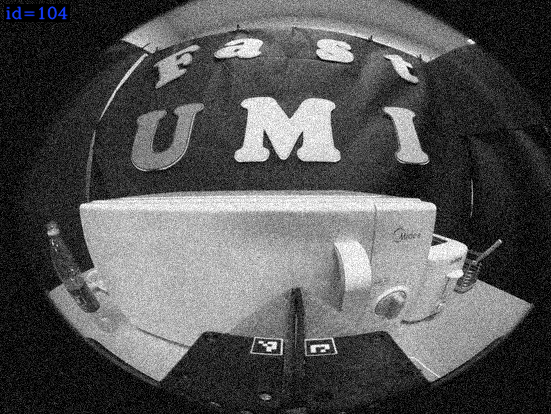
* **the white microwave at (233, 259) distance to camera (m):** 0.128
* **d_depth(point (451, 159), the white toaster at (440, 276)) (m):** 0.348
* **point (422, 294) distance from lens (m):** 0.177
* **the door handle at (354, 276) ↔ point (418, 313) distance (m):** 0.242
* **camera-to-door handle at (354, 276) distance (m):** 0.105
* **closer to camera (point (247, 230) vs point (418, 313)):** point (247, 230)
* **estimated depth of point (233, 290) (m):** 0.131
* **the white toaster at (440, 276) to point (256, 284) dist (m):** 0.253
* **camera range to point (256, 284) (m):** 0.130
